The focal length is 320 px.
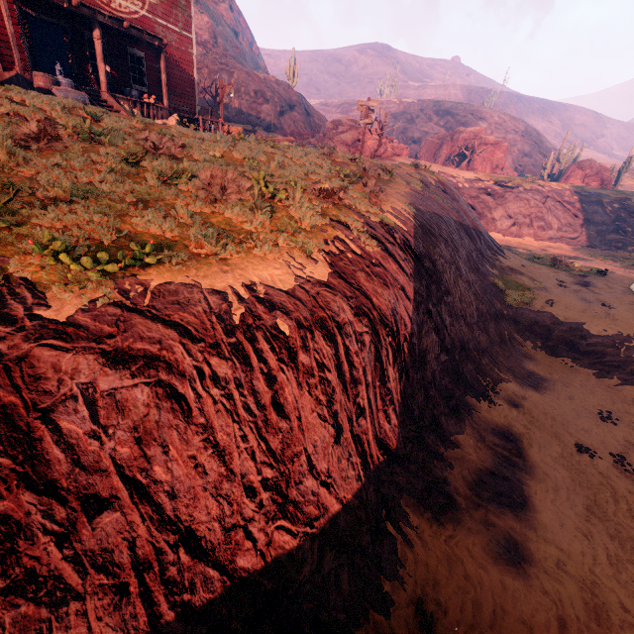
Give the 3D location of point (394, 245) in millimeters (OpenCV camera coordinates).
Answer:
(2340, -2161, 9539)

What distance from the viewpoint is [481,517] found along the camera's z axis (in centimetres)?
695

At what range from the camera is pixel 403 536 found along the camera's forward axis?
6172 millimetres

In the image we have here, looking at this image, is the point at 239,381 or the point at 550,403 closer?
the point at 239,381

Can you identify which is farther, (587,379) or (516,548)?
(587,379)

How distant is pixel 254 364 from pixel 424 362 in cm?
586

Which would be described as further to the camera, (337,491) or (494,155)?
(494,155)

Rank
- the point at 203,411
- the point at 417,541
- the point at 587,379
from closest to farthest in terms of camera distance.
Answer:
the point at 203,411 < the point at 417,541 < the point at 587,379

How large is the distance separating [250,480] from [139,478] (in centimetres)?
146

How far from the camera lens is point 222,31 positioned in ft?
140

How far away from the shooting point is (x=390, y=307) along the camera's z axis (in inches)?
300

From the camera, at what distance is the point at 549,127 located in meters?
78.2

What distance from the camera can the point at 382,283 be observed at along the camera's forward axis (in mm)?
7836

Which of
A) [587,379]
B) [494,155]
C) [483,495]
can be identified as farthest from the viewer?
[494,155]

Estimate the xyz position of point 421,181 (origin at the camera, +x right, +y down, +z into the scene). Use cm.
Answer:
(609, -788, 1848)

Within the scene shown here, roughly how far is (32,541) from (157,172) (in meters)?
7.10

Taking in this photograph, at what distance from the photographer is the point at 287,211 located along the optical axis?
26.5 feet

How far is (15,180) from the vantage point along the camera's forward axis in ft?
19.5

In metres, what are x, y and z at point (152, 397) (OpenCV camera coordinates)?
(-2.07, 1.01, 3.98)

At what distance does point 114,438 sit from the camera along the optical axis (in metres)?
3.69

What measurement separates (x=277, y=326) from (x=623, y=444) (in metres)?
11.4

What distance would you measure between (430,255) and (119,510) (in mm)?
10623

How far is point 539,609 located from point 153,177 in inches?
464
